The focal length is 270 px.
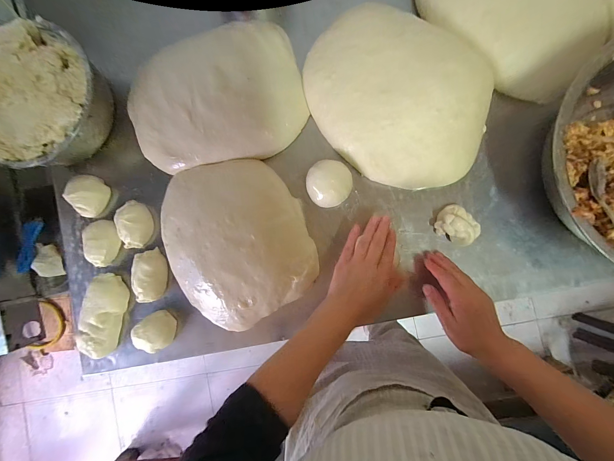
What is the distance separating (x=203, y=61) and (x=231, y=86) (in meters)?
0.075

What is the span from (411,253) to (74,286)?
25.14 inches

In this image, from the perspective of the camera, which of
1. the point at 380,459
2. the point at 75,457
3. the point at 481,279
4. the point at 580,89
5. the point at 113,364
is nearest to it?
the point at 380,459

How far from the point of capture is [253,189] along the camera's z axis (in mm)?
446

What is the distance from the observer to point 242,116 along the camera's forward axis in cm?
45.2

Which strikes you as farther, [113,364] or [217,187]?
[113,364]

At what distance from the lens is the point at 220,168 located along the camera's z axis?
1.492 feet

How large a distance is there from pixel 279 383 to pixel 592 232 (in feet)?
1.420

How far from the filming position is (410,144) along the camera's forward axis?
16.69 inches

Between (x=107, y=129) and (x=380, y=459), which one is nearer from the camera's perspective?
(x=380, y=459)

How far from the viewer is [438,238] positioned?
0.453m

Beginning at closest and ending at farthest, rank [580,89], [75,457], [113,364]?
[580,89]
[113,364]
[75,457]

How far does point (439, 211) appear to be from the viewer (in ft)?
1.503

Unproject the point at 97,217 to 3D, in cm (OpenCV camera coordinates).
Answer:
(-40.3, -2.5, 51.6)

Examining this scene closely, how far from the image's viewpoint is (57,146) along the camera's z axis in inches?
17.56

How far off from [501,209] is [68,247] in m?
0.795

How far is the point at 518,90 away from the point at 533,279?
0.317 m

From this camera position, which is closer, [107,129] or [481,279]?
[481,279]

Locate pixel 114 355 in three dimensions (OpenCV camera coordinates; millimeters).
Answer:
(-360, 233, 501)

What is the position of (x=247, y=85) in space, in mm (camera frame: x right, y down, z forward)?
(-99, -242, 446)

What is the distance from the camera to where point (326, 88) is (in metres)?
0.435

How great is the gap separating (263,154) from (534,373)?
48.7cm

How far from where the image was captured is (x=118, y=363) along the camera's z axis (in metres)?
0.498
